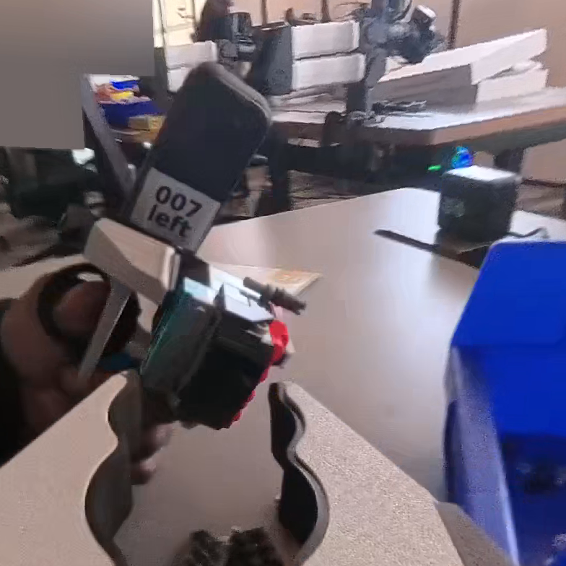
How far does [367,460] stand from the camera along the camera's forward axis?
103mm

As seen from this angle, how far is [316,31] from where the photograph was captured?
4.689ft

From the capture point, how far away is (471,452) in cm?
23.0

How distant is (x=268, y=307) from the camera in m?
0.17

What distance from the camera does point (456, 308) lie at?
0.51 metres

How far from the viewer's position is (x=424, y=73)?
1.81 m

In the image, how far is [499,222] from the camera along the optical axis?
0.66 meters

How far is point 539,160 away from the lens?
4538mm
